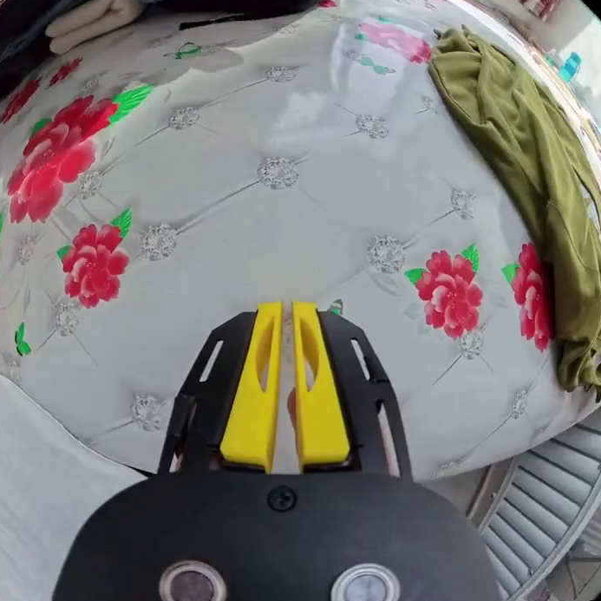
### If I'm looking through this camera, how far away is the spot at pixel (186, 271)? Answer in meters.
0.159 m

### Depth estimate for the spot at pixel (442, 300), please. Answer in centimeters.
18.1 cm

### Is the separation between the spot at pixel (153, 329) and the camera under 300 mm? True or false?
true

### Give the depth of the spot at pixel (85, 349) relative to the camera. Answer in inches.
5.7 in

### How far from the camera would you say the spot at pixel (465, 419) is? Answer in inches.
6.9 in

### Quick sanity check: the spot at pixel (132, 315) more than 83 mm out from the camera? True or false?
true

